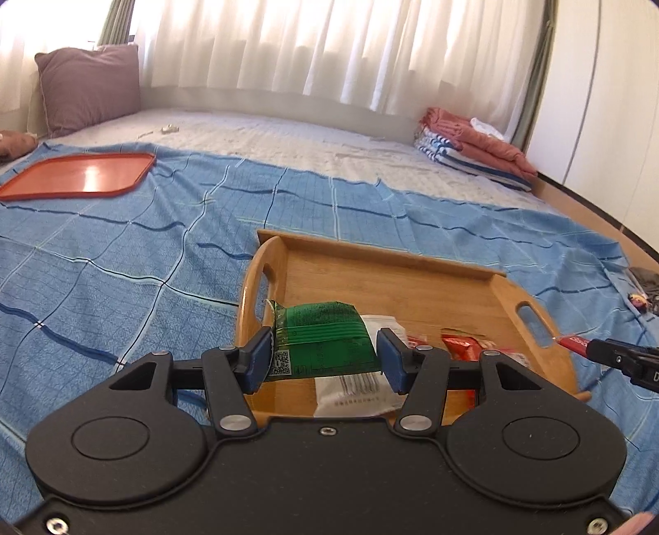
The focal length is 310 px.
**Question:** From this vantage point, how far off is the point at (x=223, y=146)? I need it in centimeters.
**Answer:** About 80.3 centimeters.

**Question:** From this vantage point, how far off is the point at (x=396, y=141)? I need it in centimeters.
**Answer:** About 157.5 centimeters.

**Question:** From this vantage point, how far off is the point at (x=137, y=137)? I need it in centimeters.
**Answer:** About 78.1 centimeters.

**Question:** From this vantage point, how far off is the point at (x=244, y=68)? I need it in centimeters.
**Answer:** About 128.3 centimeters.

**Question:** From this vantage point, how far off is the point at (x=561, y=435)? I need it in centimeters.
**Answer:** About 4.4 centimeters.

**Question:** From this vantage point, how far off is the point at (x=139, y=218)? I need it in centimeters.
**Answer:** About 37.6 centimeters.

